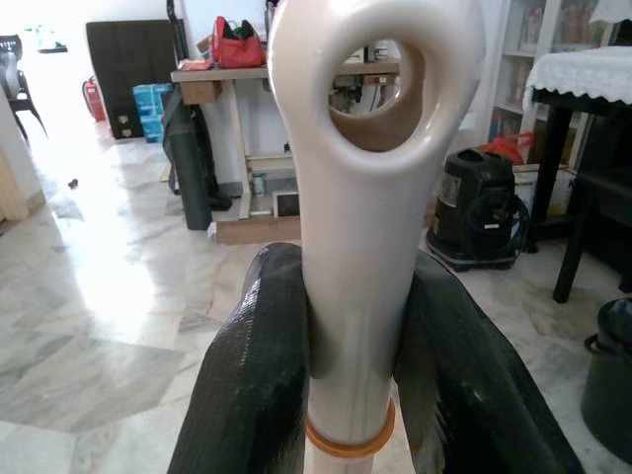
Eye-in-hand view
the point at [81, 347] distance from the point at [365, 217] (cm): 144
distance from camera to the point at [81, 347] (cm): 123
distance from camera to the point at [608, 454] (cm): 88
